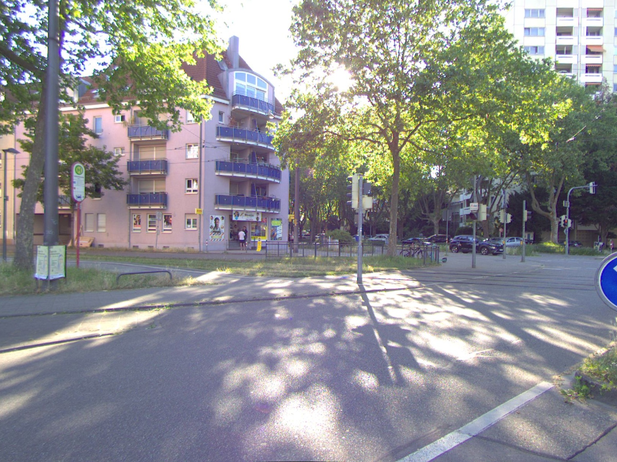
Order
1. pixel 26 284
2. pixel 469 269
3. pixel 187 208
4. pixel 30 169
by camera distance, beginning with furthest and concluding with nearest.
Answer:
pixel 187 208 > pixel 469 269 > pixel 30 169 > pixel 26 284

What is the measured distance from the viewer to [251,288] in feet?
34.1

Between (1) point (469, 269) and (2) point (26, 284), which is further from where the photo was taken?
(1) point (469, 269)

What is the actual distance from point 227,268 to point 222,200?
17311 mm

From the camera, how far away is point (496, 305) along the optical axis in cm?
845

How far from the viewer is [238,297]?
29.7ft

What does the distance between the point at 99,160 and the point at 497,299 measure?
3375cm

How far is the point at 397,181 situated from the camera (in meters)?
24.5

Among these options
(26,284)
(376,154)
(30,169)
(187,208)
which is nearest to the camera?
(26,284)

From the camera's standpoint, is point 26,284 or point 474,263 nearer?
point 26,284

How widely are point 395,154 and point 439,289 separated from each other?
14366 mm

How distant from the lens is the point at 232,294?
367 inches

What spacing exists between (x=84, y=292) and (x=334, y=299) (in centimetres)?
639

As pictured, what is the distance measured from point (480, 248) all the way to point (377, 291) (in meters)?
23.4

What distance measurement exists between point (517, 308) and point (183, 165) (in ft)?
91.6

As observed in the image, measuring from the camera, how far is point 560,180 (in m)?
42.7

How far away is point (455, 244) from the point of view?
1276 inches

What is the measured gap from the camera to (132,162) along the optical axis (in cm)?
3142

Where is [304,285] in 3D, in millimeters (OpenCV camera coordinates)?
(-127, 1523, 11094)

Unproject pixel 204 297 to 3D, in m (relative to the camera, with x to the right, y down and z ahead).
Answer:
(-2.42, 1.49, 8.75)

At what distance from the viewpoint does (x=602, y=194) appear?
1843 inches

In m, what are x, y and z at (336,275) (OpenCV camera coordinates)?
(1.02, 1.58, 13.80)

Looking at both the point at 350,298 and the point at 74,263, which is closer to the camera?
the point at 350,298
